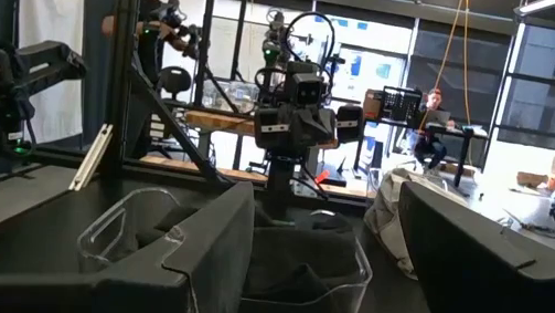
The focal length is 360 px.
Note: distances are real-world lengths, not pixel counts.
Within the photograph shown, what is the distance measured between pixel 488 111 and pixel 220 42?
3.58 m

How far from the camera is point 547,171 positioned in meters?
4.67

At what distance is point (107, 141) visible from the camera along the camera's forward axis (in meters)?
0.75

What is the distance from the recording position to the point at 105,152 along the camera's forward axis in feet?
2.50

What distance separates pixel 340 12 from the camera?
179.40 inches

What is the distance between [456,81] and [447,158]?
1.04 meters

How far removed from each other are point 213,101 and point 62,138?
2.04 m

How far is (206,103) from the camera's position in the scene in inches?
80.16

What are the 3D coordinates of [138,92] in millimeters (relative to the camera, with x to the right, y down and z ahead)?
(-285, -133, 751)

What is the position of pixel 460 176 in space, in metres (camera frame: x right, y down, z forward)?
(2.367, 0.256, 4.482)

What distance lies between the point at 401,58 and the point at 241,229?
4966mm

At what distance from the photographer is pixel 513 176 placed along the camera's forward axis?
15.561 feet

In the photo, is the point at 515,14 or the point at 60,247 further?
the point at 515,14

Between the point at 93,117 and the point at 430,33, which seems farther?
the point at 430,33

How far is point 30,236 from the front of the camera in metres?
0.50

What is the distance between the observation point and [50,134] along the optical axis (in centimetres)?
321.1

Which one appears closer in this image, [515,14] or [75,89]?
[75,89]

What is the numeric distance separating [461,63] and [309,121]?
4752 mm

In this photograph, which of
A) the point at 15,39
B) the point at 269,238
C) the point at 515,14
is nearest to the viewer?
the point at 269,238

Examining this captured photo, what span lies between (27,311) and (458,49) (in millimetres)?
5243

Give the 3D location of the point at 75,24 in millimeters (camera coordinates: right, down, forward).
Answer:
(-1802, -1178, 3244)

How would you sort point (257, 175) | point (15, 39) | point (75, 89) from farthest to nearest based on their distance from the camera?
point (75, 89)
point (15, 39)
point (257, 175)

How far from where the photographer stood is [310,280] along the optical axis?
0.985 feet
